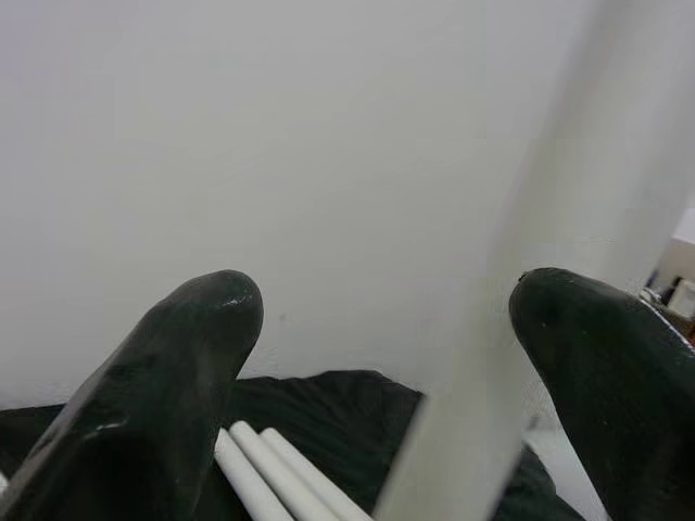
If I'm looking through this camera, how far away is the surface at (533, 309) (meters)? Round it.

Looks like 0.09 meters.

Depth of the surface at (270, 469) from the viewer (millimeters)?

That's 460 millimeters.

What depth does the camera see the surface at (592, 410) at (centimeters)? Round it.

7 centimeters or so.

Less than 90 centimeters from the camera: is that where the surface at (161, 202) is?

Yes.

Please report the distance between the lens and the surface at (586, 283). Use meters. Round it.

I'd say 0.09 meters.

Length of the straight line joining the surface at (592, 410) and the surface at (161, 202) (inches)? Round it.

I get 18 inches.

